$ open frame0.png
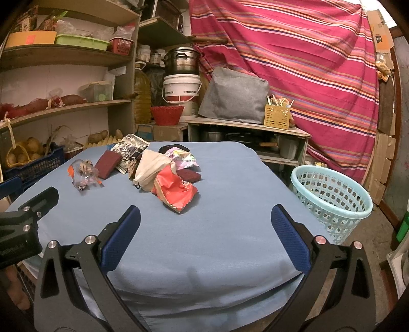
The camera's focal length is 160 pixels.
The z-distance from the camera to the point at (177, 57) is 99 centimeters.
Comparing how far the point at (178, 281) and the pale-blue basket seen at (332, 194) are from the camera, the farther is the pale-blue basket seen at (332, 194).
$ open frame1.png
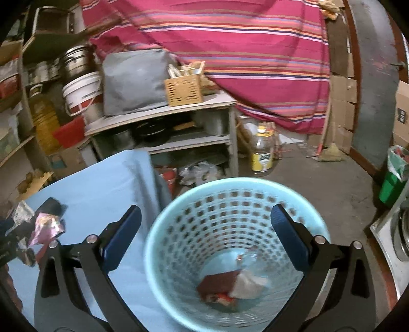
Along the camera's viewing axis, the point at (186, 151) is 107 centimeters out.
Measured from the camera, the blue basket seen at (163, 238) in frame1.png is 21 centimeters away.
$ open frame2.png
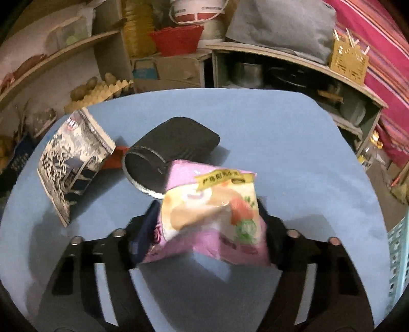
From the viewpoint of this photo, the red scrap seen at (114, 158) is 17 centimeters away.
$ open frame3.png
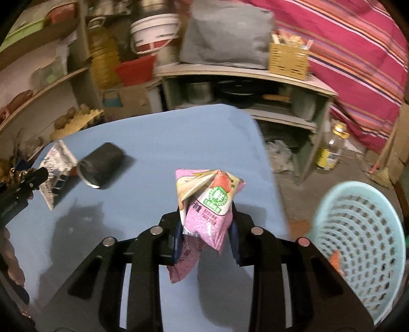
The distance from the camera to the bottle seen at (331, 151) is 73 centimeters.
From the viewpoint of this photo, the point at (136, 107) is 64 centimeters away.
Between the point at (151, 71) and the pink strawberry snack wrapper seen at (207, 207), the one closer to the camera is the pink strawberry snack wrapper seen at (207, 207).
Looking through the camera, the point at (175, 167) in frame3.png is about 26 centimeters away.
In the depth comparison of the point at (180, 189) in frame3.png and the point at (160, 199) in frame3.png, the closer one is the point at (180, 189) in frame3.png.
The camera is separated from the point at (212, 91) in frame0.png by 105 centimeters.
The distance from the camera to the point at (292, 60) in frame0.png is 92 centimeters.
